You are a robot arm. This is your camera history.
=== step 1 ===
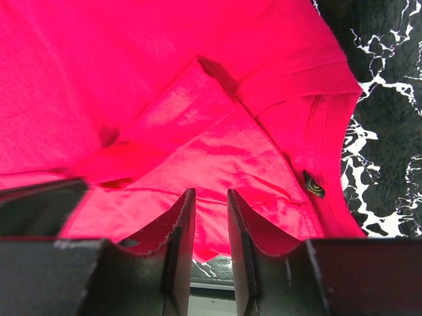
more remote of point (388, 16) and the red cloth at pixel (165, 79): the red cloth at pixel (165, 79)
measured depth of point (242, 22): 5.9 inches
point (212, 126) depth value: 7.5 inches
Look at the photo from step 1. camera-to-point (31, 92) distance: 9.4 inches
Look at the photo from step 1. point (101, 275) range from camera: 1.4 inches
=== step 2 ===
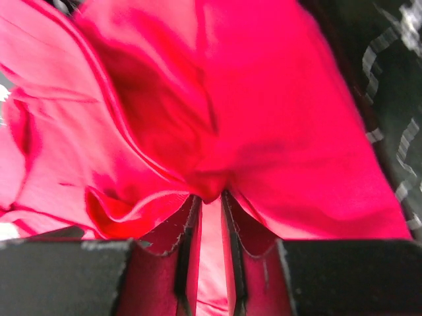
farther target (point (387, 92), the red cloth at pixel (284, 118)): the red cloth at pixel (284, 118)
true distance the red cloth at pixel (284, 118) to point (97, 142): 5.4 inches
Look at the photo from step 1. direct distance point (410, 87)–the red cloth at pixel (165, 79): 6.0 inches
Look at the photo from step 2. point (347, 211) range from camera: 4.7 inches
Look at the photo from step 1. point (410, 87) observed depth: 5.7 inches
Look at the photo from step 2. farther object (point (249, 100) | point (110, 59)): point (110, 59)
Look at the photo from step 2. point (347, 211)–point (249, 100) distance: 2.7 inches
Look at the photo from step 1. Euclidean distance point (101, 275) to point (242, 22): 6.0 inches
